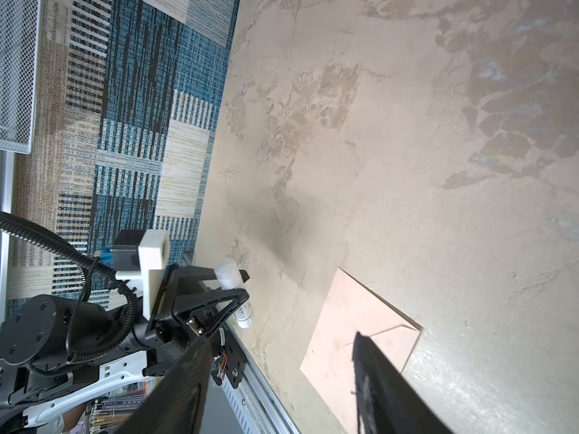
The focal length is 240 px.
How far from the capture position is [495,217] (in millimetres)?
210

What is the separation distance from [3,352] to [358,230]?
0.37 meters

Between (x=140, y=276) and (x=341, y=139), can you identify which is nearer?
(x=140, y=276)

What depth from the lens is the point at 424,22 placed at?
0.854ft

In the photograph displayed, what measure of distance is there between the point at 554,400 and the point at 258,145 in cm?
46.8

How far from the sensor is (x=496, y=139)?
212 millimetres

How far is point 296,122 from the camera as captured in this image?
0.40 m

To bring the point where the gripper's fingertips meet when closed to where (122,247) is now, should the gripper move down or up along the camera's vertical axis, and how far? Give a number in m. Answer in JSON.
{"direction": "up", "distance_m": 0.022}

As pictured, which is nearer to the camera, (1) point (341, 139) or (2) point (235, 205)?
(1) point (341, 139)

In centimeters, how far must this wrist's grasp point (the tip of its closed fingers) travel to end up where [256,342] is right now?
40.1

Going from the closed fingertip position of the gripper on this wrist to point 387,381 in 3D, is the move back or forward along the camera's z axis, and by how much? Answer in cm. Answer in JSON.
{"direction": "back", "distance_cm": 2.3}

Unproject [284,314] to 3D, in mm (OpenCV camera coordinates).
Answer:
(-8, 148, 399)

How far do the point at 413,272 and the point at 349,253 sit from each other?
0.254 ft

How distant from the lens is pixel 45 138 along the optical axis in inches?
19.52

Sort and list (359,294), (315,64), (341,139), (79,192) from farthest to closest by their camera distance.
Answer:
(79,192), (315,64), (341,139), (359,294)

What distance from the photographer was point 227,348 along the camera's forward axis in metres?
0.51

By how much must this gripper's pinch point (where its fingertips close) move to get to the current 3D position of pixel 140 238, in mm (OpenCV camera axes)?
(-143, -29, 140)

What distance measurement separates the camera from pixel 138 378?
0.989 ft

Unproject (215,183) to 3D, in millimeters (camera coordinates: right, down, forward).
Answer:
(-190, -80, 622)

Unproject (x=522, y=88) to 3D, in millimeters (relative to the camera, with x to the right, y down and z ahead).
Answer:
(187, -97, 201)

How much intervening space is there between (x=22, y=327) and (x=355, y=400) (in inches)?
14.04

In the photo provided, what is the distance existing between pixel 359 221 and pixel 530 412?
0.20m

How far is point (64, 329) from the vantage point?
0.23 m

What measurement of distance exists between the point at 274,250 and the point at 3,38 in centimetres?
57.6

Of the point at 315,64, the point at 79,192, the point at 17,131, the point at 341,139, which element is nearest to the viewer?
the point at 341,139

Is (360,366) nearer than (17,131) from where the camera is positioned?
Yes

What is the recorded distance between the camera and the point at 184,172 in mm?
693
